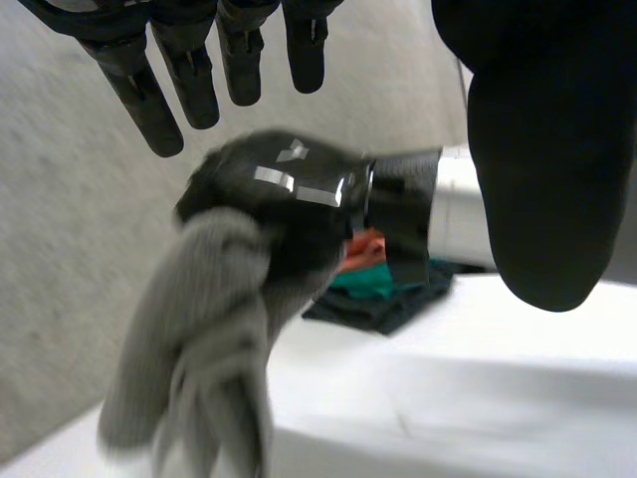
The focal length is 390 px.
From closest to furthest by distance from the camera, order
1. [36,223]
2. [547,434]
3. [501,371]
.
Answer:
[547,434] < [501,371] < [36,223]

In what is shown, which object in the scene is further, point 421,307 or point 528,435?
point 421,307

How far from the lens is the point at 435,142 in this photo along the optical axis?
2.076 metres

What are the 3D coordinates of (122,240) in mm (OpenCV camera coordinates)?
(-355, -3, 703)

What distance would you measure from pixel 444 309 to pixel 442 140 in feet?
5.698

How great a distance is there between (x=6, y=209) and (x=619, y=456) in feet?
2.553

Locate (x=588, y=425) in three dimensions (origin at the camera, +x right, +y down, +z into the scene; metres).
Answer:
(0.242, 0.165, 0.349)

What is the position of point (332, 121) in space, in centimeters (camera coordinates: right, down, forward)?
(4.4, -39.6, 128.5)

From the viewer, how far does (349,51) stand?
1408 millimetres

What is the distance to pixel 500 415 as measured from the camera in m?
0.387

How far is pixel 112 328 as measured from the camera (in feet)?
2.219

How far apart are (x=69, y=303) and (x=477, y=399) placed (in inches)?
24.14

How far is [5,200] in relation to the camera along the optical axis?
56.8 cm

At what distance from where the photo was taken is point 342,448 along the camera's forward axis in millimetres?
401

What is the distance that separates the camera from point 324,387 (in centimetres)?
51.7

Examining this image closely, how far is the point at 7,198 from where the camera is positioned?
0.570 metres

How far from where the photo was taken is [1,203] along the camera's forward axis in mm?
563

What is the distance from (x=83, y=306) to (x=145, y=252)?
0.469ft

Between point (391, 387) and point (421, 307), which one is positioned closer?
point (391, 387)

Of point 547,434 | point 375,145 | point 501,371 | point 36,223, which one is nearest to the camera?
point 547,434

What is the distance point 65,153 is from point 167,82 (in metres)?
0.268

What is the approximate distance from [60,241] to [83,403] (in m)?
0.266

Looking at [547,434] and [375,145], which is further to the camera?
[375,145]
